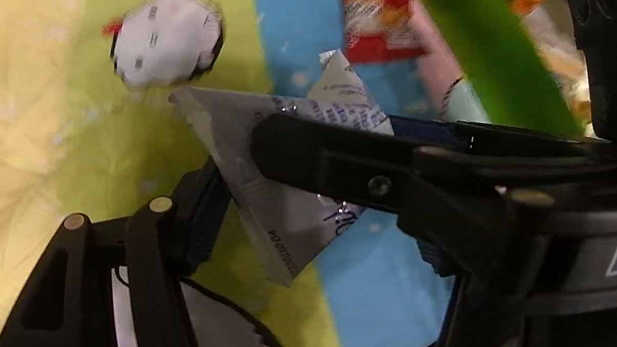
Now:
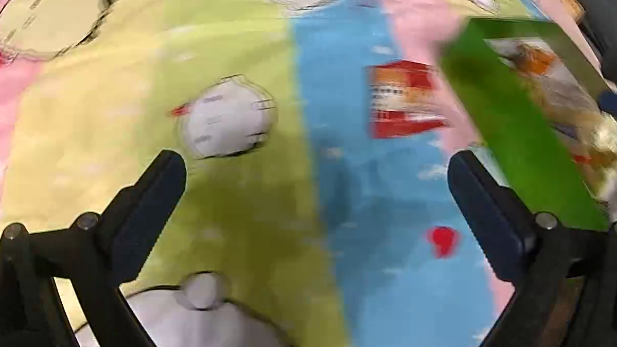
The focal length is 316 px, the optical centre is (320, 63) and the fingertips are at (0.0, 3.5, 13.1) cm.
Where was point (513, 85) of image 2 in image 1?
[506, 15]
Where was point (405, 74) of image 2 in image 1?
out of view
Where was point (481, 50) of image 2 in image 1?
out of view
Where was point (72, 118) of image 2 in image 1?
out of view
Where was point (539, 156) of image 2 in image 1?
[530, 98]
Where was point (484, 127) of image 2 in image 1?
[465, 61]
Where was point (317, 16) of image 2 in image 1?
out of view
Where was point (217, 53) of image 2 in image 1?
out of view
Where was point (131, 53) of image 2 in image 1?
out of view
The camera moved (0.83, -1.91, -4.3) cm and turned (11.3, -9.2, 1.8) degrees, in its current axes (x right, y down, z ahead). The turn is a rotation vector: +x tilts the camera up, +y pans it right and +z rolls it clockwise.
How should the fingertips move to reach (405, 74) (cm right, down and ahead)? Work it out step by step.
In image 1: out of view, so can't triangulate
Depth by eye ≈ 28.4 cm
Right of the camera ≈ 7.8 cm
Down from the camera ≈ 1.0 cm
Offset = (right, down, depth) - fingertips = (7.8, 1.0, 28.4) - (0.0, 3.5, 13.1) = (7.8, -2.5, 15.3) cm
Between the fingers? no
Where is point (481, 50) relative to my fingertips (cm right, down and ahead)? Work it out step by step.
In image 1: out of view, so can't triangulate
Depth by eye ≈ 25.9 cm
Right of the camera ≈ 14.6 cm
Down from the camera ≈ -1.2 cm
Offset = (right, down, depth) - fingertips = (14.6, -1.2, 25.9) - (0.0, 3.5, 13.1) = (14.6, -4.7, 12.8) cm
Between the fingers? no
